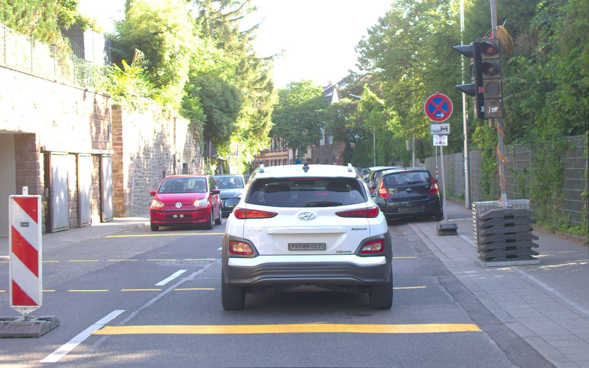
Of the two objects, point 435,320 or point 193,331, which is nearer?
point 193,331

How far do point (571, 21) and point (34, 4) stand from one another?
14578 millimetres

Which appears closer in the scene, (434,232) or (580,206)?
(580,206)

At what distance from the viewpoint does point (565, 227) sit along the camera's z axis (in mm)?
20839

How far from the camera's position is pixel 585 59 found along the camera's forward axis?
20255 millimetres

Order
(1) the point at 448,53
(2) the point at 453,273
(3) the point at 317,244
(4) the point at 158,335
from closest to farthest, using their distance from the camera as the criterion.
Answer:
1. (4) the point at 158,335
2. (3) the point at 317,244
3. (2) the point at 453,273
4. (1) the point at 448,53

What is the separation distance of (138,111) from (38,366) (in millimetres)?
27649

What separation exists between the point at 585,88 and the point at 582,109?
35.2 inches

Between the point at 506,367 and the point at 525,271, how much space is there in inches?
261

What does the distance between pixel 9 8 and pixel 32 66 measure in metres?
2.01

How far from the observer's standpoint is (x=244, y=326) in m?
10.3

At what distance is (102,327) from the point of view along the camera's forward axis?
1016cm

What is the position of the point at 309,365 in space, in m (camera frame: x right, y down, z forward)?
(0.13, 1.44, 8.25)

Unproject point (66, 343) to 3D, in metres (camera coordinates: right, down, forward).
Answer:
(-2.02, 1.45, 9.41)

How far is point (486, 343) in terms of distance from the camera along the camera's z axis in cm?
904

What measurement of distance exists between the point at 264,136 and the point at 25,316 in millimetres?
68262

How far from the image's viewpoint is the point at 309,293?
1118cm

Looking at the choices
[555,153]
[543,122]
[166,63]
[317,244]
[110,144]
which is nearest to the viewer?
[317,244]

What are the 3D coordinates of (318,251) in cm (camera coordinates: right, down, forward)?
(25, 70, 1033)

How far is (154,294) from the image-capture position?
12.9 metres

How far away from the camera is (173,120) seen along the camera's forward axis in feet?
136

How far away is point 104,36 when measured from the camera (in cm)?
3668

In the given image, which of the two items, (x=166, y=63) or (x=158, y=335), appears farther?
(x=166, y=63)
